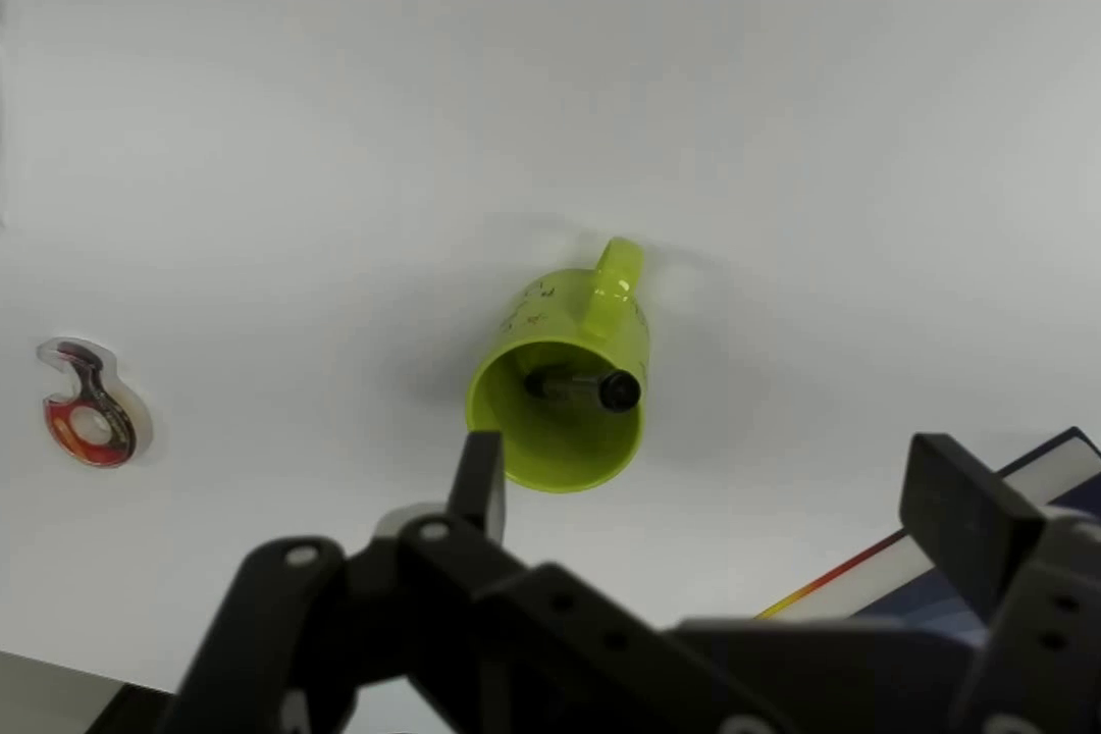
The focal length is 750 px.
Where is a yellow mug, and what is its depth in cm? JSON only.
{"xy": [571, 329], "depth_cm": 34.2}
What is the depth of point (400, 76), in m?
0.384
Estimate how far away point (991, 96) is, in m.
0.352
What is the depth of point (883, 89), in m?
0.357
